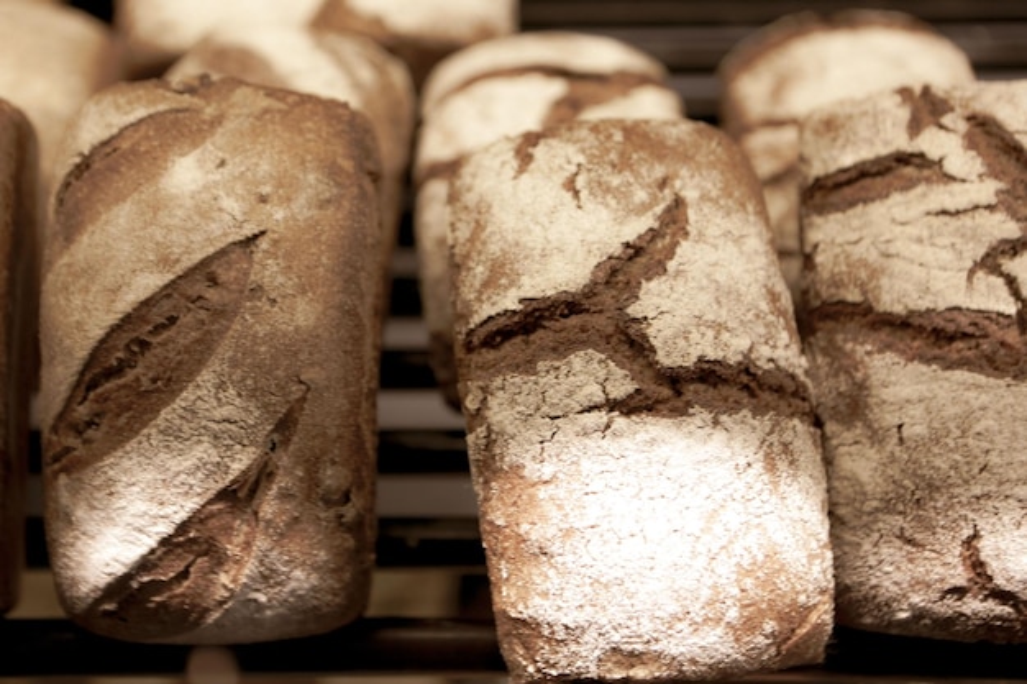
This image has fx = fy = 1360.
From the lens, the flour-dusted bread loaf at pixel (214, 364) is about 0.503 metres away.
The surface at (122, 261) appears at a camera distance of 0.508 metres.
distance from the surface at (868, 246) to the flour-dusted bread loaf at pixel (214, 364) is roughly 0.255 metres
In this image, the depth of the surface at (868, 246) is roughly 0.532 metres.
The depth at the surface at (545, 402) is 0.491 metres.
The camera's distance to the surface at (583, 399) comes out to 0.490 metres.
